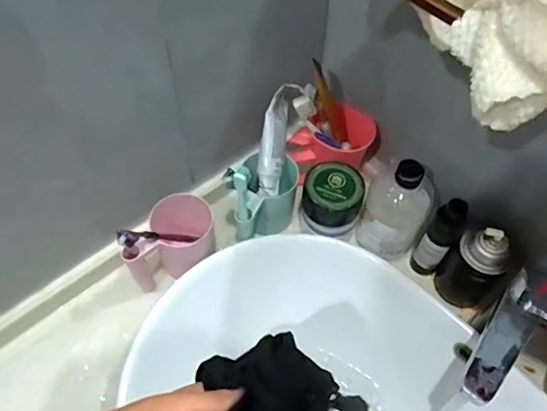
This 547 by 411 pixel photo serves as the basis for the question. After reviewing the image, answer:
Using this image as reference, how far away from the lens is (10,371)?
22.77 inches

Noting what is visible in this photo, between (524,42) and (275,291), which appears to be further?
(275,291)

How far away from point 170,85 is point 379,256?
0.342 meters

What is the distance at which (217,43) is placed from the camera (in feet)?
1.799

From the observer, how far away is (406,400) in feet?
2.043

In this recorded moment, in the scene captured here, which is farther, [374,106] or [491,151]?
[374,106]

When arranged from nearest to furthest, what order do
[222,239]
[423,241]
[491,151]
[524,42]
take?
[524,42] → [491,151] → [423,241] → [222,239]

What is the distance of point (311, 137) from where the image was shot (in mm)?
658

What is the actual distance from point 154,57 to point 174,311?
285 mm

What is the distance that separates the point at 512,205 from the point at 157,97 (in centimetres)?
42.3

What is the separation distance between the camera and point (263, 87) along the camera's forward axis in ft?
2.076

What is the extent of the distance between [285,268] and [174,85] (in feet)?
0.846

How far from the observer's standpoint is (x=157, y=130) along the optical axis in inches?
22.95

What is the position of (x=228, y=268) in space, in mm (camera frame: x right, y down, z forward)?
(-55, 77, 600)

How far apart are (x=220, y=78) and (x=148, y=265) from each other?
261 millimetres

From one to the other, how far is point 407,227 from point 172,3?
0.377 meters

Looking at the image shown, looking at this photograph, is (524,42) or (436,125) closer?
(524,42)

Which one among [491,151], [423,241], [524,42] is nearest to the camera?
[524,42]

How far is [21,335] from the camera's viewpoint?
598mm

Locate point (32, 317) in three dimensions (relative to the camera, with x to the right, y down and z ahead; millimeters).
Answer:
(-295, 137, 600)

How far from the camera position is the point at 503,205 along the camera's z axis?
0.570 metres

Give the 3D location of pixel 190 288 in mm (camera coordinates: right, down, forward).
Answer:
(-98, 99, 582)

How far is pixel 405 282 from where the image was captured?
1.989ft
